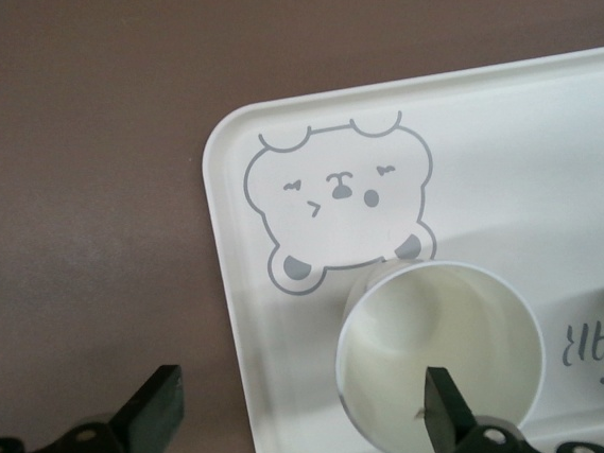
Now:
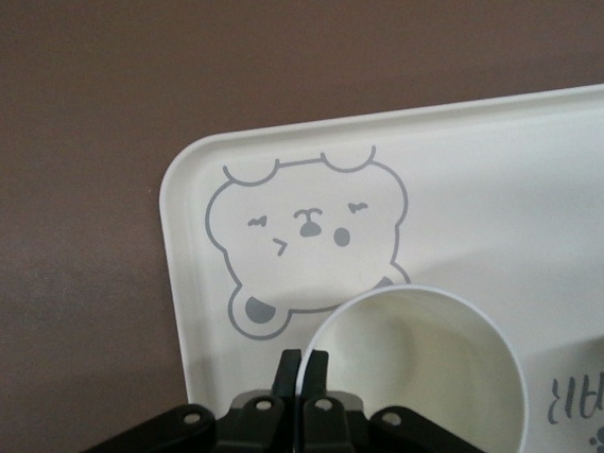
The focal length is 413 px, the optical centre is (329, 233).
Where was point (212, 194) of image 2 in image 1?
[250, 161]
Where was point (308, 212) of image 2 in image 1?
[339, 176]
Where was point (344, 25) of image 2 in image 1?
out of view
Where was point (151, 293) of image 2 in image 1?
[196, 254]
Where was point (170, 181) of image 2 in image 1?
[211, 150]
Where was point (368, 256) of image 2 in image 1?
[396, 215]
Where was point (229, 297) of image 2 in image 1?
[268, 256]
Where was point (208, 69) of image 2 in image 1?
[240, 41]
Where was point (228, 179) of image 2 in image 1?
[264, 147]
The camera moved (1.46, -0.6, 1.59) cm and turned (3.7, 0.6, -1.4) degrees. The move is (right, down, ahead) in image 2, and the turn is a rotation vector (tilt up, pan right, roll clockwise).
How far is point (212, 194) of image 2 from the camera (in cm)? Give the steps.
Match in image 1: (250, 161)
Lens distortion: small
Corrected for the turn = (250, 161) rotated by (-3.7, -0.6, 1.4) degrees = (248, 186)
Disparity in x = 248 - 212 = 36 px
Pixels from centre = 248 - 329 = -81 px
Depth = (focal length * move right - pixels from centre * move ahead) / disparity = (413 * 1.46 - (-81) * 1.59) / 36 = (602.98 - (-128.79)) / 36 = 731.77 / 36 = 20.3 cm
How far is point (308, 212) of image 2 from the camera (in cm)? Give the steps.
Match in image 1: (339, 176)
Lens distortion: small
Corrected for the turn = (339, 176) rotated by (-3.7, -0.6, 1.4) degrees = (336, 203)
Disparity in x = 336 - 308 = 28 px
Pixels from centre = 336 - 329 = 7 px
Depth = (focal length * move right - pixels from centre * move ahead) / disparity = (413 * 1.46 - 7 * 1.59) / 28 = (602.98 - 11.13) / 28 = 591.85 / 28 = 21.1 cm
